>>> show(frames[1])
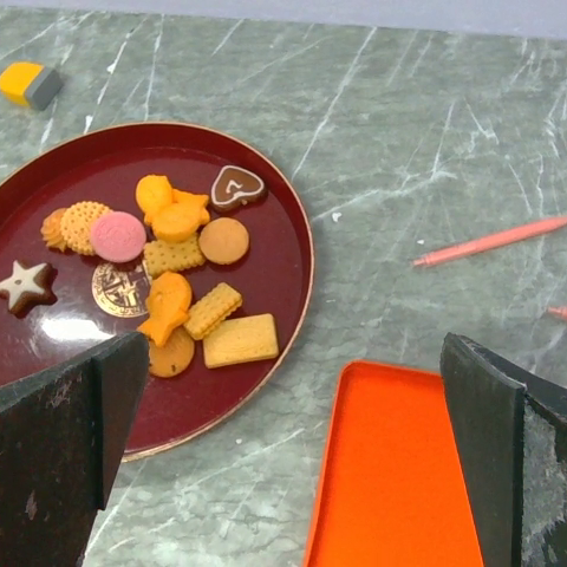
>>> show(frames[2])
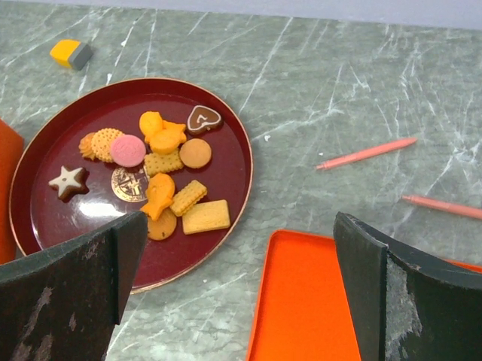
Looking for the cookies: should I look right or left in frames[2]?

Left.

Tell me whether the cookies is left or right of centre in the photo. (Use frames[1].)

Left.

